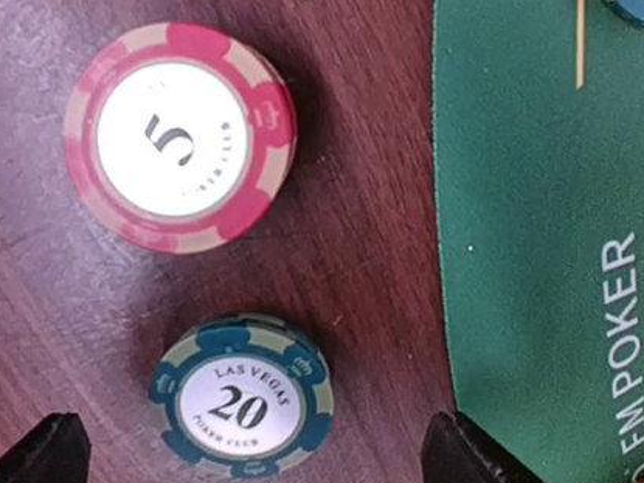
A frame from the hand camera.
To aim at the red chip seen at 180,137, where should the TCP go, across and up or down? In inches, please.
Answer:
Left by 0.5 inches, then up by 2.2 inches
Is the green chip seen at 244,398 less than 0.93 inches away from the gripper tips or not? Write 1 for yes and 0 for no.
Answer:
1
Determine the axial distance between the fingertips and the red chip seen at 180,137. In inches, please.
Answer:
Approx. 0.8 inches
